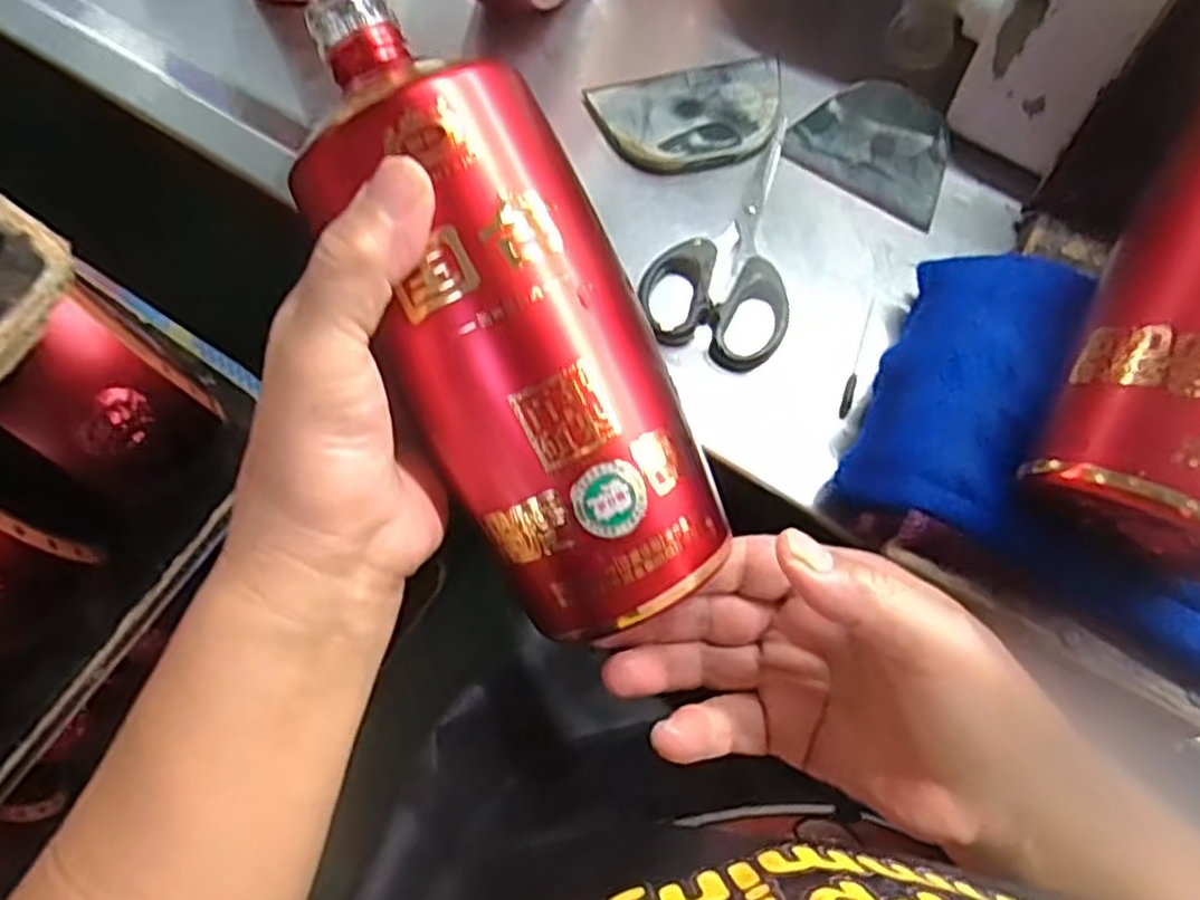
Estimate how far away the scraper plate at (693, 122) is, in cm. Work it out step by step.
Endpoints: (587, 111), (781, 75)
True size ≈ 9.7 cm
Size in pixels = √((781 - 587)² + (111 - 75)²) = 197 px
Focal length ≈ 820 px
Depth = focal length · true size / size in pixels = 820 · 9.7 / 197 = 40.4 cm
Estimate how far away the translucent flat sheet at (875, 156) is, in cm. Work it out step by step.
Endpoints: (787, 128), (935, 208)
True size ≈ 8.2 cm
Size in pixels = √((935 - 787)² + (208 - 128)²) = 168 px
Depth = focal length · true size / size in pixels = 820 · 8.2 / 168 = 40.0 cm
